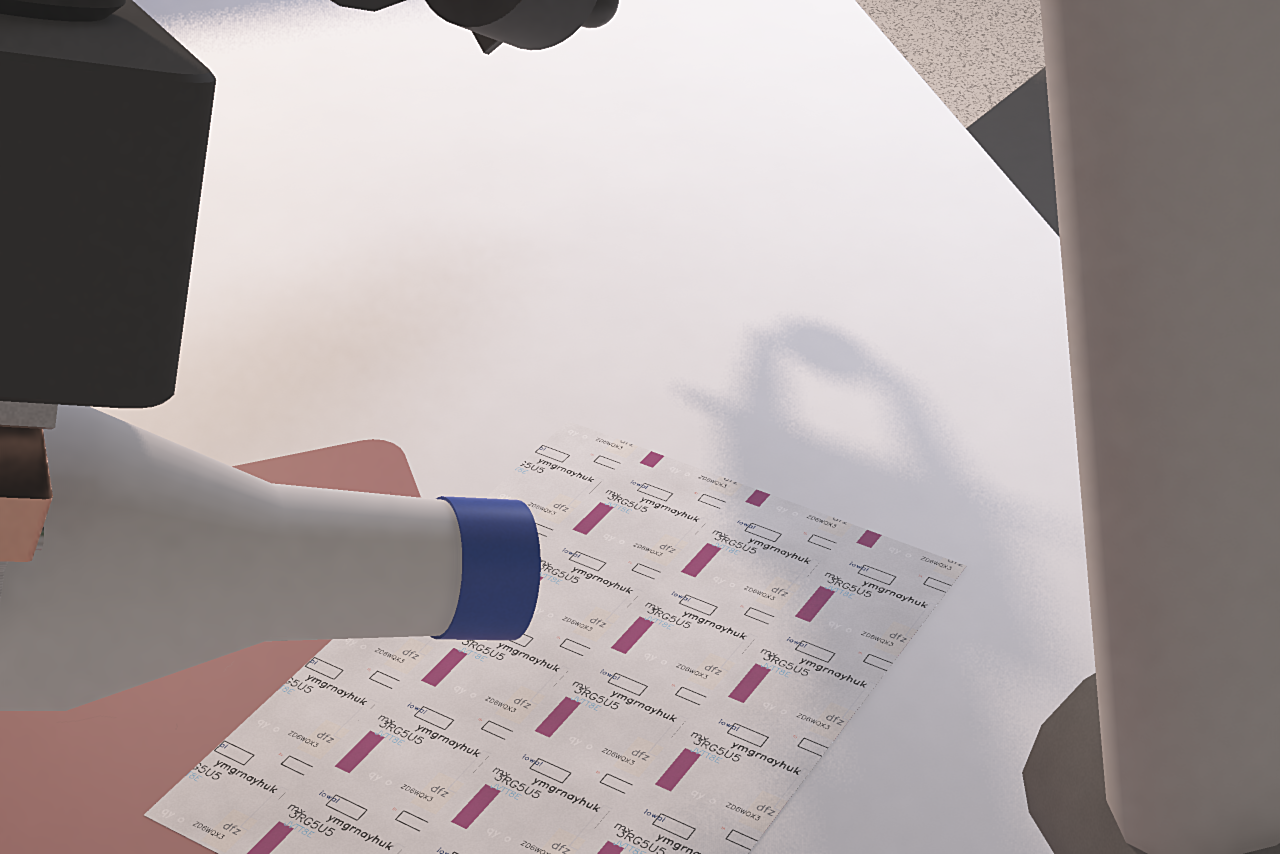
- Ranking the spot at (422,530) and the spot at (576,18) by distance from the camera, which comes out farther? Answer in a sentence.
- That's the spot at (576,18).
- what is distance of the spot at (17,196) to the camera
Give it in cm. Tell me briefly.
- About 32.6 cm from the camera.
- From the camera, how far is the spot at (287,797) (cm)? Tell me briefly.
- Close to 82.1 cm.
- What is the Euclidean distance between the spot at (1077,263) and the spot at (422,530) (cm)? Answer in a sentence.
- It comes to 14.7 cm.
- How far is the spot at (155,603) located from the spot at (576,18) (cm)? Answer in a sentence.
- My estimate is 69.8 cm.
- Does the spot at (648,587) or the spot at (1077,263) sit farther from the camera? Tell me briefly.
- The spot at (648,587), I'd say.
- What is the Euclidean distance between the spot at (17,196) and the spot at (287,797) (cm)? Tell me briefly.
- 52.8 cm or so.
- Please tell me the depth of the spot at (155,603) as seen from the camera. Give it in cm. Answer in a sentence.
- That's 39.2 cm.
